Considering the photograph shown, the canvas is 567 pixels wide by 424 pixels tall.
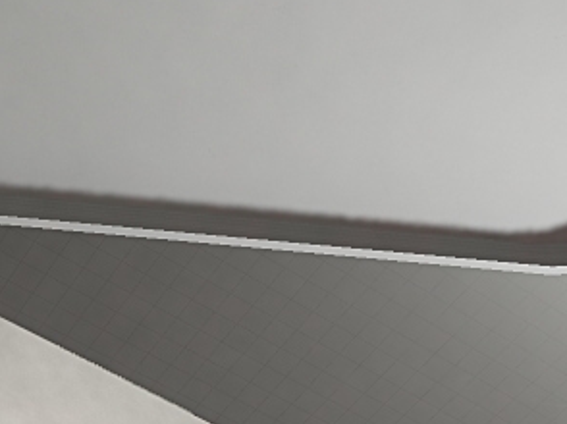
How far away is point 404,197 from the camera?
28.1cm

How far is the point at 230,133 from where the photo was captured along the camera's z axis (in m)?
0.263

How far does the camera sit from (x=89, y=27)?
0.241 meters

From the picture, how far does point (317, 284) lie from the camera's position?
29.9 centimetres

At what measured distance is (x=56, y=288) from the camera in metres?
0.290

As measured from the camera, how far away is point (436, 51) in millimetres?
256
